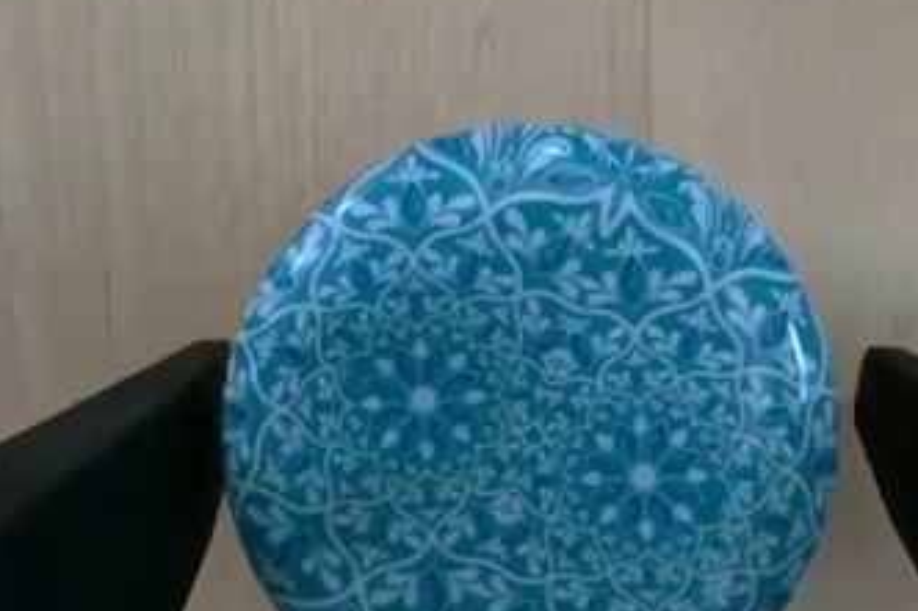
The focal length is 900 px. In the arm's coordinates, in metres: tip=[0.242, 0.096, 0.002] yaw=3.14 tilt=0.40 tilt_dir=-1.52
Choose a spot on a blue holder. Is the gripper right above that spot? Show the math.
Blue holder: at (535, 427)
Where the gripper would land: (562, 392)
Offset right in the picture: about -0.004 m
Offset up in the picture: about 0.000 m
Picture right, in the arm's axes = (cos(yaw), sin(yaw)) = (cos(3.14), sin(3.14)) = (-1.000, 0.002)
Picture up, in the arm's axes = (-sin(yaw), cos(yaw)) = (-0.002, -1.000)
Move = offset right * picture right + offset up * picture up = -0.004 * (-1.000, 0.002) + 0.000 * (-0.002, -1.000) = (0.004, 0.000) m
Target = tip + move = (0.242, 0.096) + (0.004, 0.000) = (0.246, 0.096) m
Length of the move = sqrt(0.004^2 + 0.000^2) = 0.004 m
Lined up (within 0.02 m)? 0.004 < 0.02, so yes
